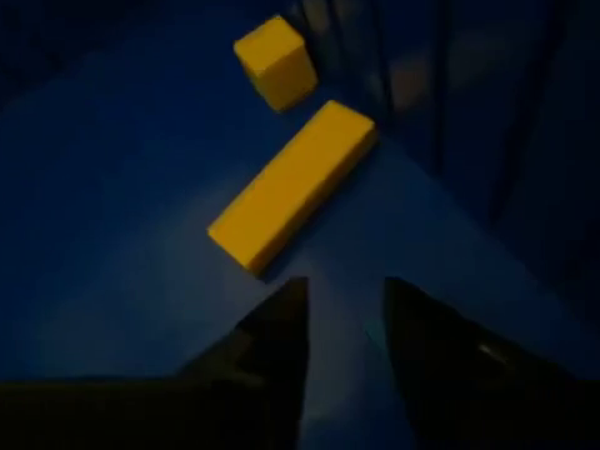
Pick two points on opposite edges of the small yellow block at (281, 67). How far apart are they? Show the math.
Actual span ≈ 4.4 cm
Endpoints: (258, 26), (300, 100)
Span in the image = √((300 − 258)² + (100 − 26)²) = 85 px
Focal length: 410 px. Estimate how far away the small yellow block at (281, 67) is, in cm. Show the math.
Depth = focal length × actual span ÷ span in the image = 410 × 4.4 ÷ 85 = 21.2 cm
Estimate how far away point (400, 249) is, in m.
0.173
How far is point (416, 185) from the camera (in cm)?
18.4
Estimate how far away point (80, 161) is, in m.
0.256
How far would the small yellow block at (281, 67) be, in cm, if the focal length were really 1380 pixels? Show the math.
Depth = focal length × actual span ÷ span in the image = 1380 × 4.4 ÷ 85 = 71.4 cm
